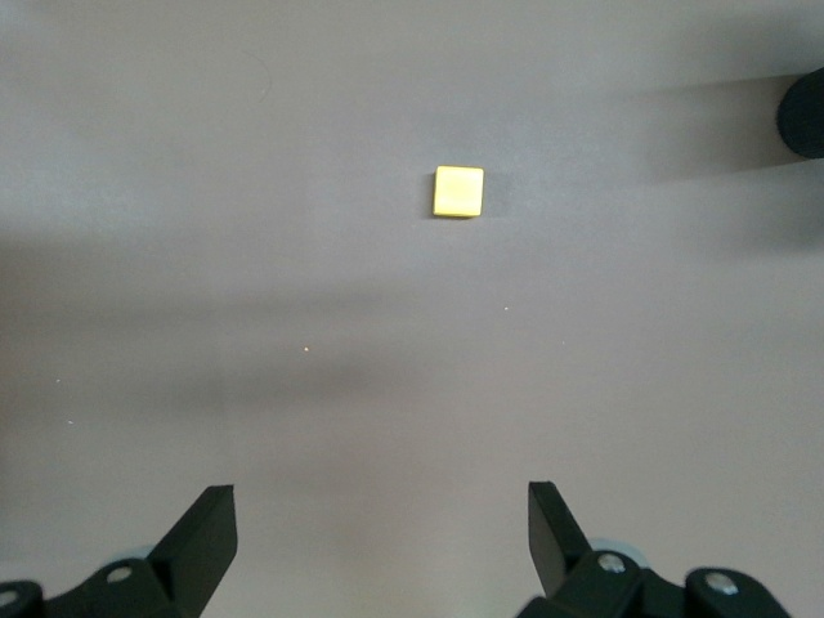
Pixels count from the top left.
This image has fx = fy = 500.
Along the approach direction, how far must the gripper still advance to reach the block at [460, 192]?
38 cm
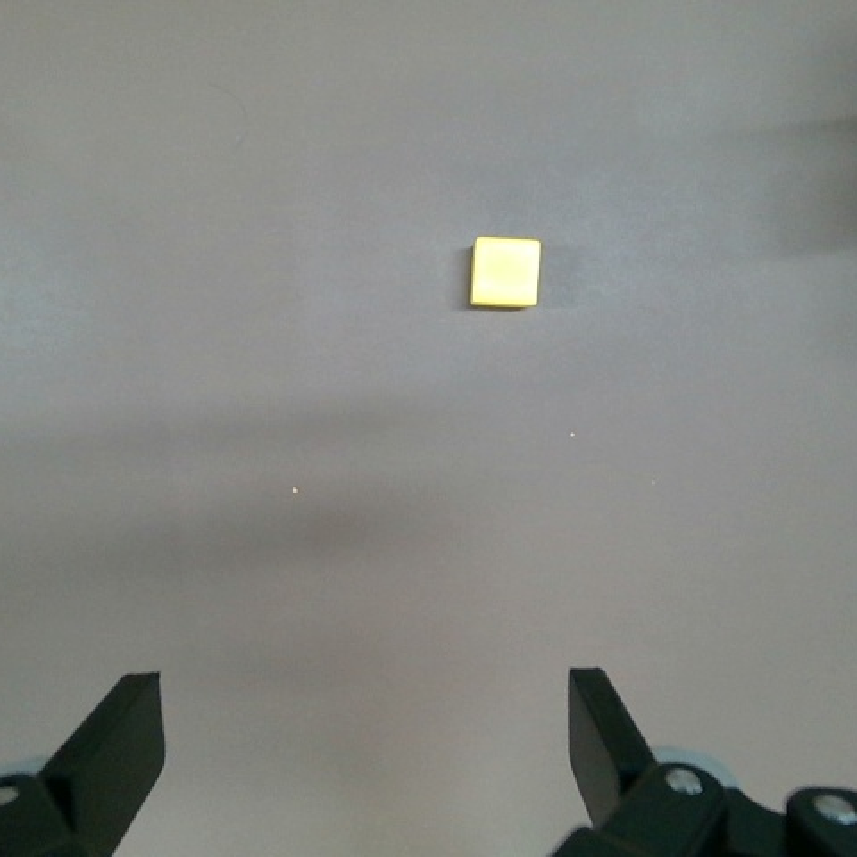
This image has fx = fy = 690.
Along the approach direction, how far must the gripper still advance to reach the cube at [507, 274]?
38 cm
